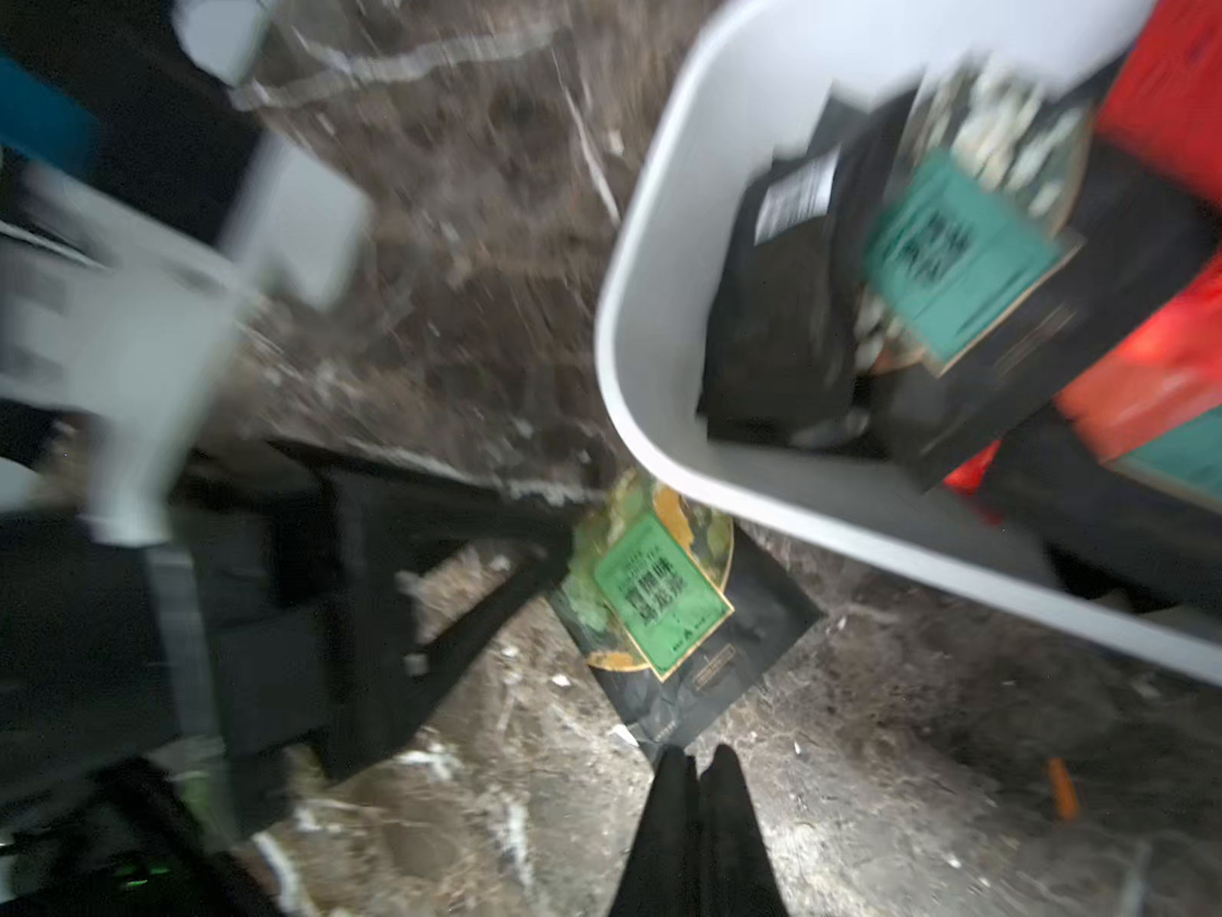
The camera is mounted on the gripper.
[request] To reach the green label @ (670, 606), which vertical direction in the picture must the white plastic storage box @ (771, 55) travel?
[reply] down
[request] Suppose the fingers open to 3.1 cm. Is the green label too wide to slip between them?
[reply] yes
